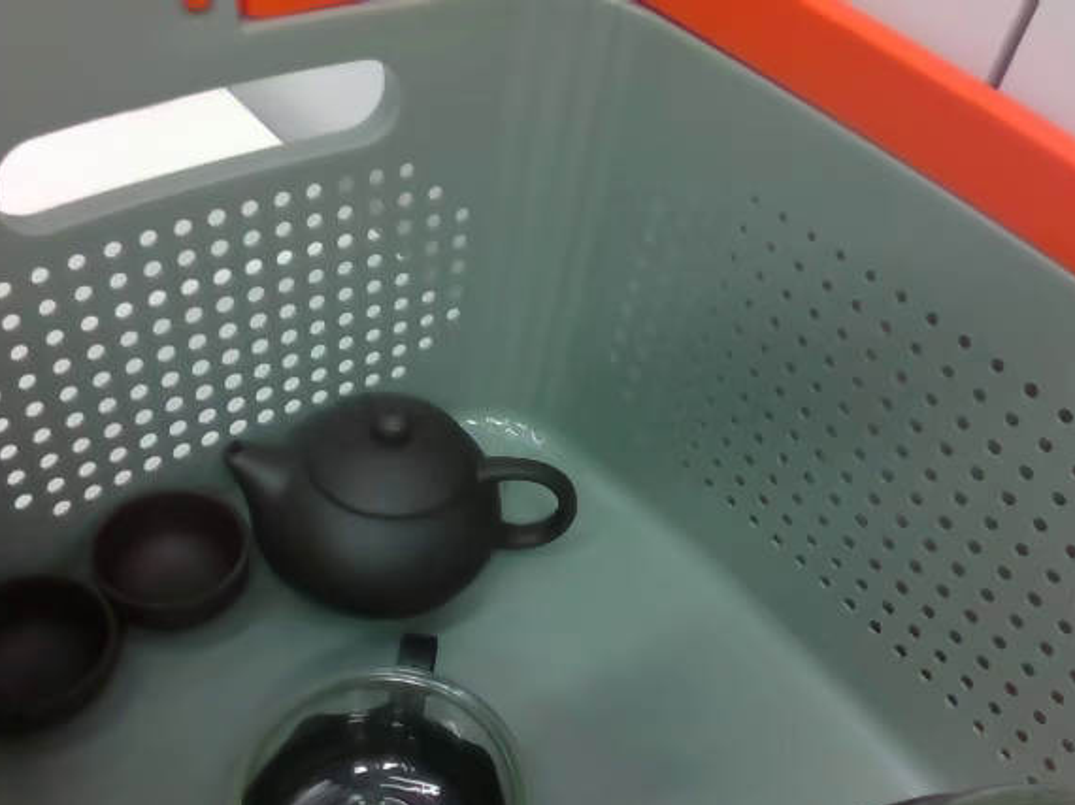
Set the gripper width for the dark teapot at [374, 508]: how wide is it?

7.8 cm

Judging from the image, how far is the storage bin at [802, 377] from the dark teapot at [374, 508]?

12.5 cm

